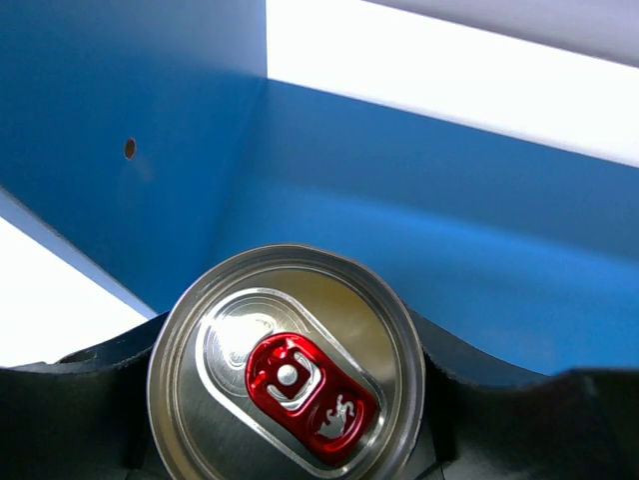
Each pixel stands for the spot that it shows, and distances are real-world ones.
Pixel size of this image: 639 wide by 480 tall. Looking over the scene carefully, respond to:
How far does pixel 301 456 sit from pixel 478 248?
0.741 feet

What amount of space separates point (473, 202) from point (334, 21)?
201 mm

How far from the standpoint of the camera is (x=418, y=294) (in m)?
0.245

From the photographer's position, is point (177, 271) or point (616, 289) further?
point (616, 289)

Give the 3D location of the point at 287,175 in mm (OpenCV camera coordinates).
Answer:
(-21, -46, 267)

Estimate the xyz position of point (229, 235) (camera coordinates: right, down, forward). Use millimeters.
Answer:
(-56, -4, 245)

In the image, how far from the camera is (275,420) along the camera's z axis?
0.069 metres

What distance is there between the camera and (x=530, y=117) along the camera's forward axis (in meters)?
0.319

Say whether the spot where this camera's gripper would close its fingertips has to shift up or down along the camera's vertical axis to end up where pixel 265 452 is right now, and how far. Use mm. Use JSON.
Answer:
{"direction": "down", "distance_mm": 19}

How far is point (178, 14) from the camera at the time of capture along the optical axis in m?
0.128

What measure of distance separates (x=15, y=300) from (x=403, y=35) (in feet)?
1.156

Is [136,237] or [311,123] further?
[311,123]

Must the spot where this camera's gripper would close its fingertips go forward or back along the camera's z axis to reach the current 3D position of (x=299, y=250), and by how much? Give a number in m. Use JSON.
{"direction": "back", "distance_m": 0.070}

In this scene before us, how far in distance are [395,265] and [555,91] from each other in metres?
0.228

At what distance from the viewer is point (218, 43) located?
0.172 meters

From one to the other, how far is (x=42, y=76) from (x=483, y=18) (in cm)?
38.3

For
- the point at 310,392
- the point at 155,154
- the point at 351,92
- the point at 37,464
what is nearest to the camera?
the point at 37,464

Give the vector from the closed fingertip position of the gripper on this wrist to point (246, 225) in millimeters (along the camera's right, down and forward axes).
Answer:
(-40, -29, 100)

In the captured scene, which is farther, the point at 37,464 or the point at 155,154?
the point at 155,154

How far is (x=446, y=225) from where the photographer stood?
266 mm

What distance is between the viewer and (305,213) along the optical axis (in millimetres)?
257

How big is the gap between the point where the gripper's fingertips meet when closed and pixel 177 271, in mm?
74

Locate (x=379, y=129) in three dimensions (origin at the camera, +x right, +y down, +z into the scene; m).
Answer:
(0.046, -0.084, 0.291)

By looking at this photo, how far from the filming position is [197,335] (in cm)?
7.0

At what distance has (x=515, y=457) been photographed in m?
0.029

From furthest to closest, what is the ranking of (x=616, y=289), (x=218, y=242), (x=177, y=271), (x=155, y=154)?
(x=616, y=289), (x=218, y=242), (x=177, y=271), (x=155, y=154)

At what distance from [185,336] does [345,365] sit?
0.097 feet
